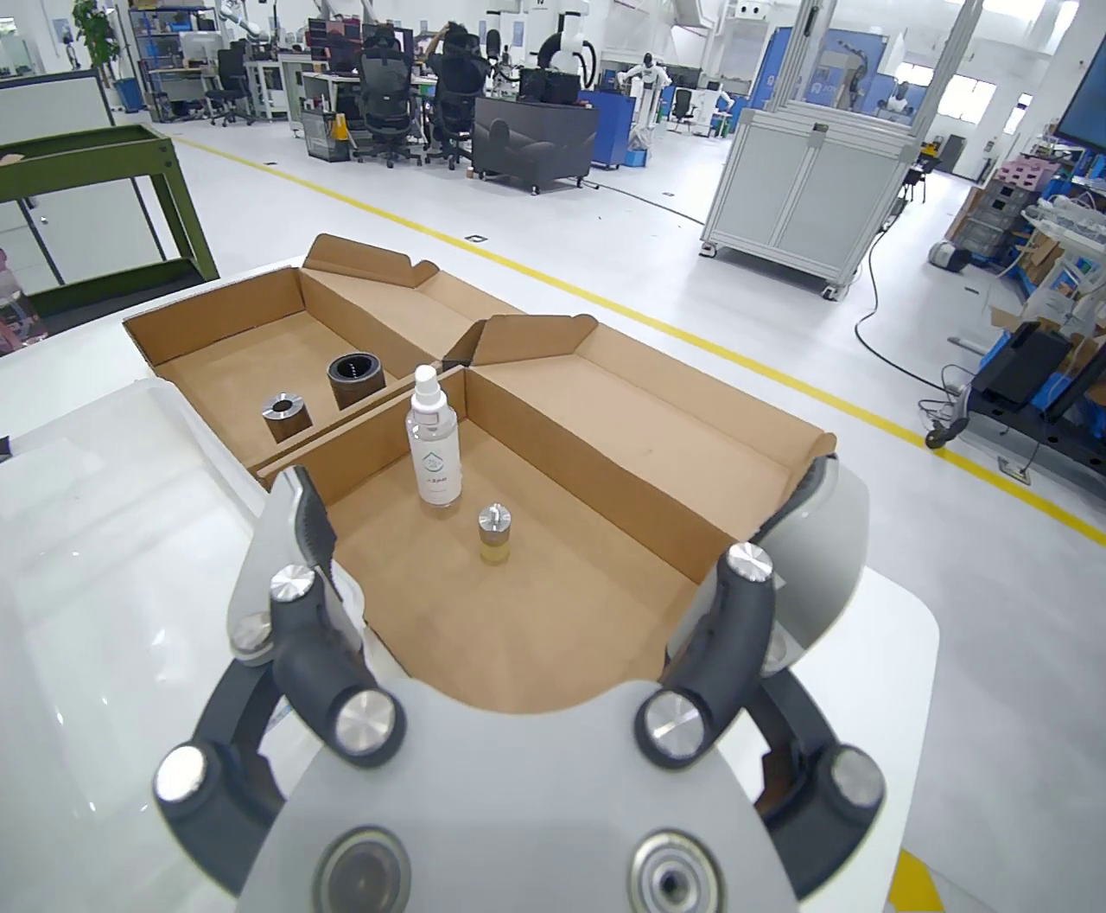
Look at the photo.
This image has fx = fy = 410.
Operator: Before I pick it up, is the bottle wider than 2 centimetres? Answer yes or no.
Robot: yes
Operator: distance camera the bottle
I need it in cm. No need to be exact. Write numbers in words.
Robot: thirty-three centimetres
